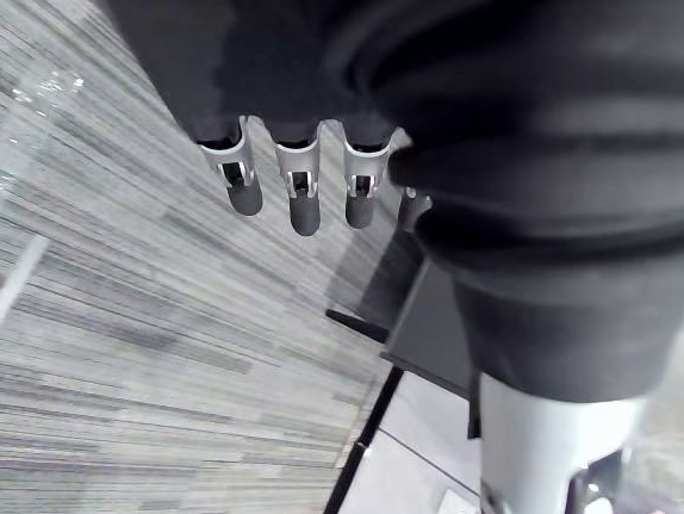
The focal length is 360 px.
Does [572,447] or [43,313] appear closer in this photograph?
[572,447]

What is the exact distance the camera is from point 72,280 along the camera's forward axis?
567mm

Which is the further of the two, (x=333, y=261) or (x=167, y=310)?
(x=333, y=261)

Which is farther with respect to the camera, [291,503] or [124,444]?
[291,503]

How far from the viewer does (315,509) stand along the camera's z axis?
4.046 ft

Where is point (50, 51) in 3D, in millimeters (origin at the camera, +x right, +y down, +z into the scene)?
(-383, -269, 488)

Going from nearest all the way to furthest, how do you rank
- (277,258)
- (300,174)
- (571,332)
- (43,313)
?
(571,332) < (300,174) < (43,313) < (277,258)

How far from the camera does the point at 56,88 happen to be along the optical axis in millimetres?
503

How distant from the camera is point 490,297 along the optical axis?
0.224 ft

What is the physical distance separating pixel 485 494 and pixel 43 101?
0.654 metres

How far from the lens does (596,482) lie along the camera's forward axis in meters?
0.087

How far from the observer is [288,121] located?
0.307 ft

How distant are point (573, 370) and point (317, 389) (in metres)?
1.089

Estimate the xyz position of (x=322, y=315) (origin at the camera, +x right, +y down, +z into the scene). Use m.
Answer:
(-0.054, 0.166, 1.008)

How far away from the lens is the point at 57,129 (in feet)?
1.690

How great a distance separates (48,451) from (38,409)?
87 millimetres

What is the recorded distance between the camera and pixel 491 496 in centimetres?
11.0

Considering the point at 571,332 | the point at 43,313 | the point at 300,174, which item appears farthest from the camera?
the point at 43,313

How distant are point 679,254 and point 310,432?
120.1 centimetres

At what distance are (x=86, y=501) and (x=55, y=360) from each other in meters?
0.306

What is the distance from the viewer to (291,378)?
97.8 cm

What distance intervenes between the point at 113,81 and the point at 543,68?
25.90 inches

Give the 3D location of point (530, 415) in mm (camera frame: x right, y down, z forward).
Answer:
(43, 36, 80)
